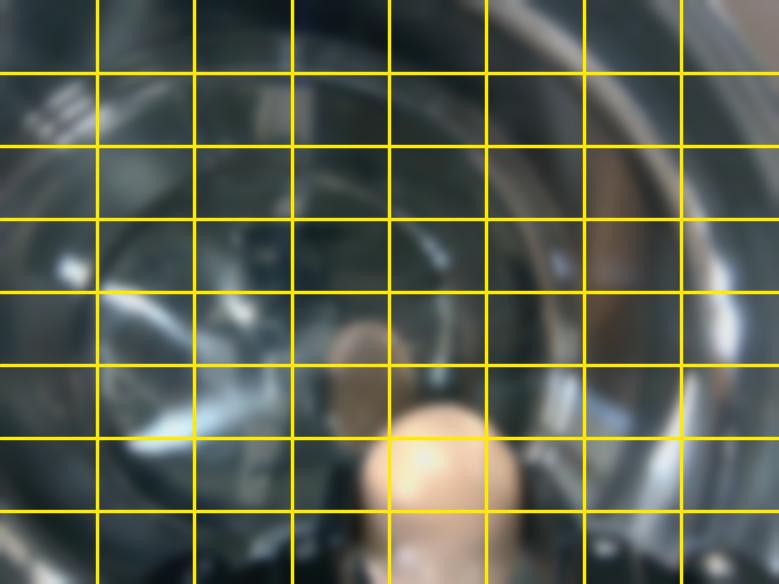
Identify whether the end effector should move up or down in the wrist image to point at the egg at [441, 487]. Up.
